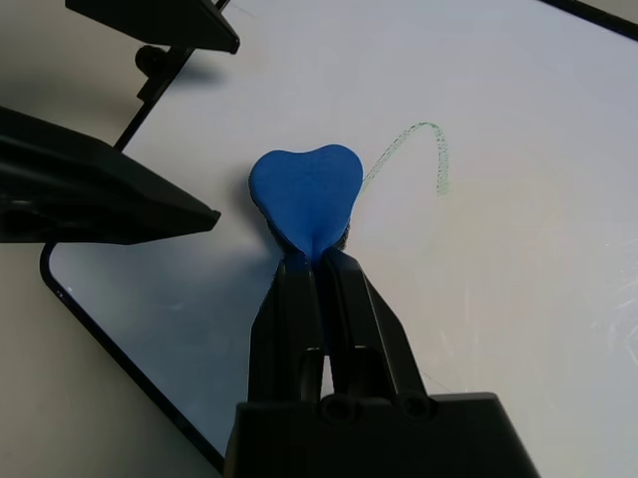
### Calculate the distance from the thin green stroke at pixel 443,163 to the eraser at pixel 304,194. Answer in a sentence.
The vector from the thin green stroke at pixel 443,163 to the eraser at pixel 304,194 has a length of 76 millimeters.

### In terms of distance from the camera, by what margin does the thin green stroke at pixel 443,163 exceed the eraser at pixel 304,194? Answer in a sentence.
Along the optical axis, the thin green stroke at pixel 443,163 is offset behind the eraser at pixel 304,194 by 40 millimeters.

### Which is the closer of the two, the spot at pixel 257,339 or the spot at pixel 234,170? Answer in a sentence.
From the camera's viewpoint, the closer of the spot at pixel 257,339 and the spot at pixel 234,170 is the spot at pixel 257,339.

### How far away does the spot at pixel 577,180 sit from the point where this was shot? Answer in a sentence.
The picture puts the spot at pixel 577,180 at a depth of 170 millimeters.

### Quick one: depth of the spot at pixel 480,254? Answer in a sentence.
The depth of the spot at pixel 480,254 is 167 millimeters.

